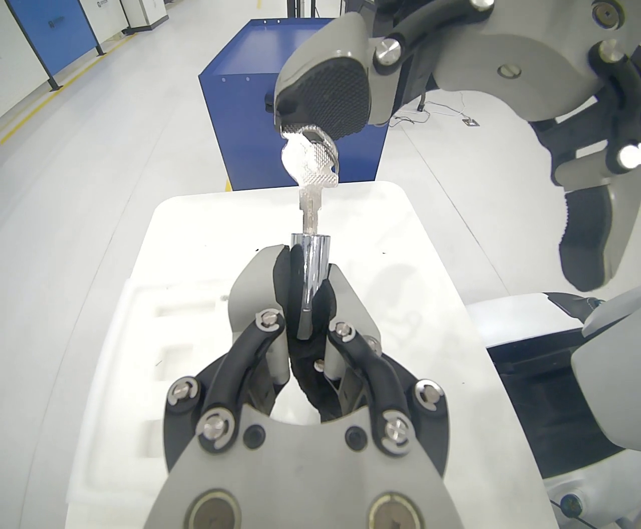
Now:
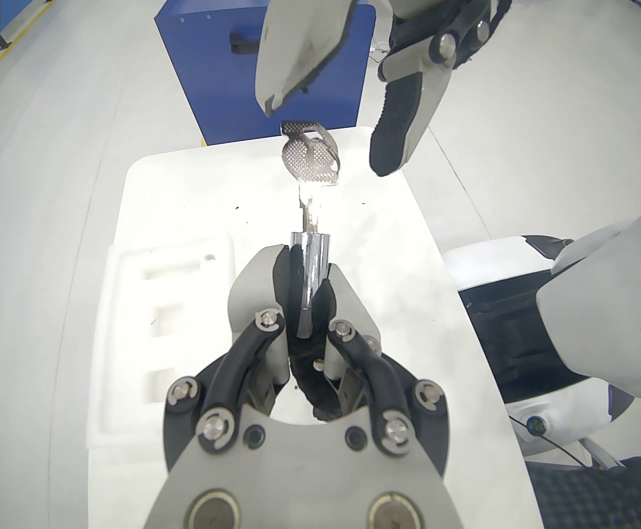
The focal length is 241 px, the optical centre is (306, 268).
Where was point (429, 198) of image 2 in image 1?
[443, 250]
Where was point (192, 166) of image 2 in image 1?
[217, 208]
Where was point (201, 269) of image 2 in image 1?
[215, 309]
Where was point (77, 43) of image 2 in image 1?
[123, 94]
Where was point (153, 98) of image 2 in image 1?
[186, 148]
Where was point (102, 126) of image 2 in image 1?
[136, 168]
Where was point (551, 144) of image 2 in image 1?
[562, 202]
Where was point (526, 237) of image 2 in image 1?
[547, 294]
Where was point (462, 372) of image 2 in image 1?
[498, 446]
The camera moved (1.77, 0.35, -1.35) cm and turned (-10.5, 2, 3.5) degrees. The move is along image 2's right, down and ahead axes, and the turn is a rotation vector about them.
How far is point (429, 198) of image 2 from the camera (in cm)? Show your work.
In image 1: (443, 250)
Lens distortion: small
With the camera's turn undone = (443, 250) rotated by (10.5, -2, -3.5) degrees = (434, 197)
Disparity in x = 434 - 429 = 5 px, too small to triangulate
Depth by eye: about 124.7 cm
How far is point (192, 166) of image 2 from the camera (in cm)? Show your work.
In image 1: (217, 208)
Lens distortion: small
With the camera's turn undone = (217, 208) rotated by (10.5, -2, -3.5) degrees = (196, 163)
Disparity in x = 196 - 192 = 4 px, too small to triangulate
Depth by eye: about 52.9 cm
